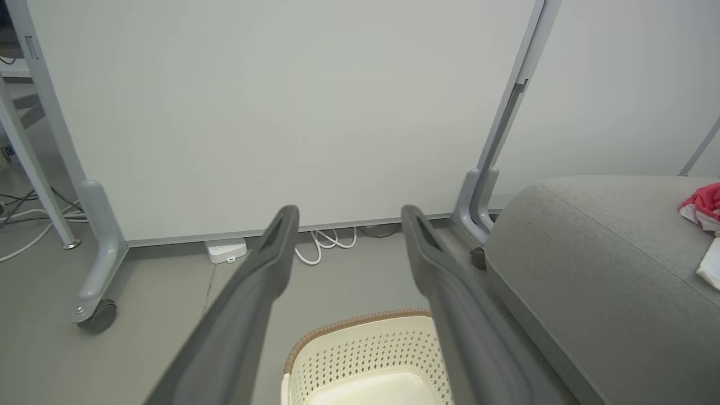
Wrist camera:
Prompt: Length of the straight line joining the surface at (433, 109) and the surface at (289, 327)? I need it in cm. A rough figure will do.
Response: about 60 centimeters

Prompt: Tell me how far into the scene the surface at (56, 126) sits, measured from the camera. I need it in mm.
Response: about 476 millimeters

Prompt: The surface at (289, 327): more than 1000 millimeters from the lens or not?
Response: nope

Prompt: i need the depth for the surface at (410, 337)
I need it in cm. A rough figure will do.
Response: about 50 centimeters

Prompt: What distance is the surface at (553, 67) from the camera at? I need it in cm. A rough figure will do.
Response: about 71 centimeters

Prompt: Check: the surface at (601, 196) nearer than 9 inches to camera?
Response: nope

